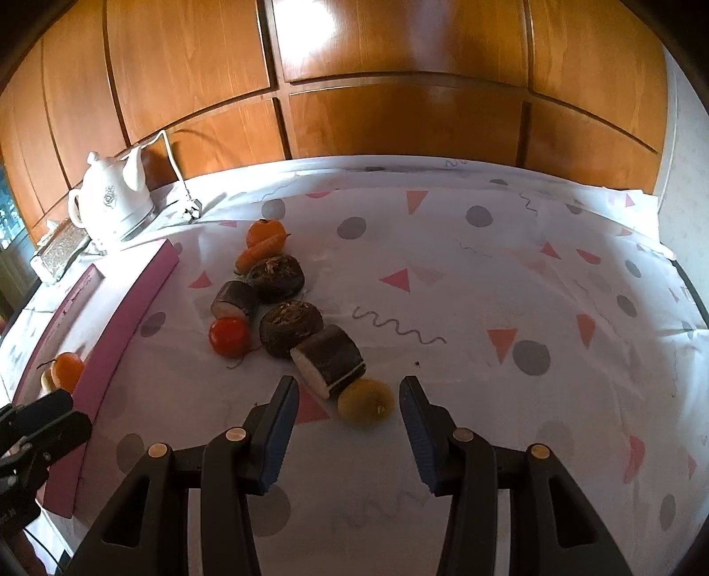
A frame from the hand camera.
From the camera's point of view, which is nearer: the red tomato at (x=228, y=336) or the patterned cloth at (x=509, y=288)? Answer: red tomato
How far from the camera would you say the spot at pixel (x=261, y=175) is? (in cm) Digits only. Answer: 38.7
Say the depth of the carrot at (x=262, y=252). (in cm) Digits only. Answer: 22.2
Given the yellow-green fruit at (x=365, y=402) and the spot at pixel (x=183, y=114), return the one farther from the camera. Answer: spot at pixel (x=183, y=114)
So how far away from us is the spot at pixel (x=404, y=130) in this picture? (in cm) Digits only. Answer: 34.0
How far is it from the carrot at (x=262, y=252) over to the patterned cloth at (x=509, y=288)? (in cm) Digits only. Answer: 21.0
